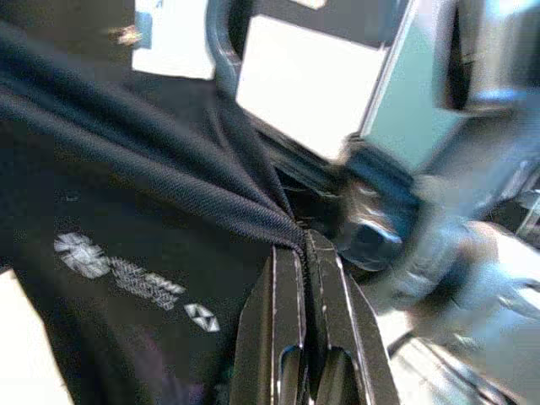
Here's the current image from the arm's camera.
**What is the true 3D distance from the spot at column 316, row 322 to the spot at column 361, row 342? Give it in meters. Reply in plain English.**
The distance separating the spot at column 316, row 322 and the spot at column 361, row 342 is roughly 0.010 meters.

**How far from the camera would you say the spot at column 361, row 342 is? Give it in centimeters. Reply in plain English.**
From where the picture was taken, the spot at column 361, row 342 is about 6.3 centimeters away.

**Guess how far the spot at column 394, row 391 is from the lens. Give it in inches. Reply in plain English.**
The distance between the lens and the spot at column 394, row 391 is 2.5 inches.

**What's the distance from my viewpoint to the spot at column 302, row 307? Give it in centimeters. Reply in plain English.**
From where the picture was taken, the spot at column 302, row 307 is about 7.2 centimeters away.

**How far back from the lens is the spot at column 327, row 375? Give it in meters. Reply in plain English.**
The z-distance from the camera to the spot at column 327, row 375 is 0.065 meters.

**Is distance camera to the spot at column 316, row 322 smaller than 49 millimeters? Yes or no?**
no

